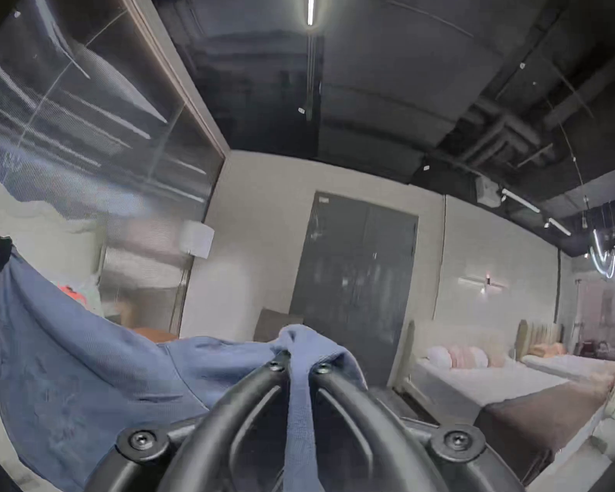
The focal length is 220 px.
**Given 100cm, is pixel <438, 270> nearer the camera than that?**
No.

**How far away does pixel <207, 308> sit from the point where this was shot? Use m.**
2.461

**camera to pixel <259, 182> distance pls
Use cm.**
283.9

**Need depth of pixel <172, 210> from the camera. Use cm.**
203.9

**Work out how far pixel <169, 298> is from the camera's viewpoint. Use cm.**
216.5

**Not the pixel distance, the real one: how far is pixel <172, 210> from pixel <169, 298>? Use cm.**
99.5

